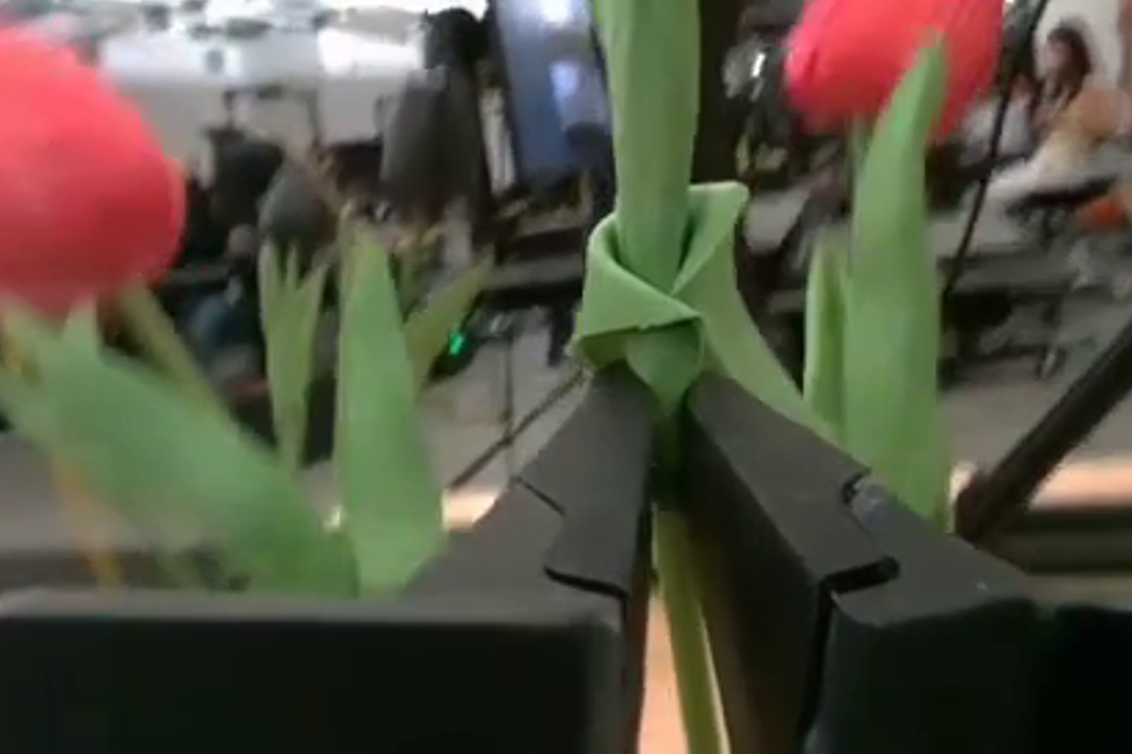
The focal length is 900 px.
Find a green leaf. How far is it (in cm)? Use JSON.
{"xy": [390, 487], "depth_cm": 14.2}
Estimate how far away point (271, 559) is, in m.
0.127
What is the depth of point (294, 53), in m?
4.826
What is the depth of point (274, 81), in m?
4.808
